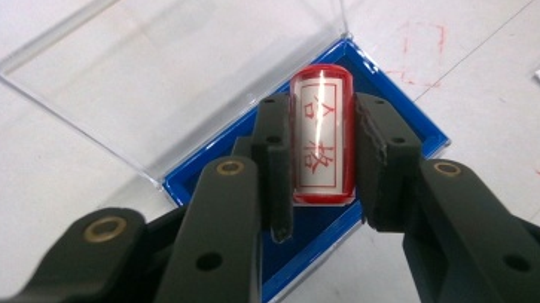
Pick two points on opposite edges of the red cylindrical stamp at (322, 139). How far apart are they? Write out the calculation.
Real span ≈ 4.6 cm
Edge pixels: (321, 64), (323, 204)
Apparent span = √((323 − 321)² + (204 − 64)²) = 140 px
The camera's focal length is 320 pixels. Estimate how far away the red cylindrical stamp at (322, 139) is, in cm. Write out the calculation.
Distance from the camera = focal length × real span ÷ apparent span = 320 × 4.6 ÷ 140 = 10.5 cm
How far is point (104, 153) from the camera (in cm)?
18.8
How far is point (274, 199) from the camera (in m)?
0.088
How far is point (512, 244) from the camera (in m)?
0.057
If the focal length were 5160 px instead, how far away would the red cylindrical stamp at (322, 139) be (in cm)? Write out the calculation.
Distance from the camera = focal length × real span ÷ apparent span = 5160 × 4.6 ÷ 140 = 169.5 cm
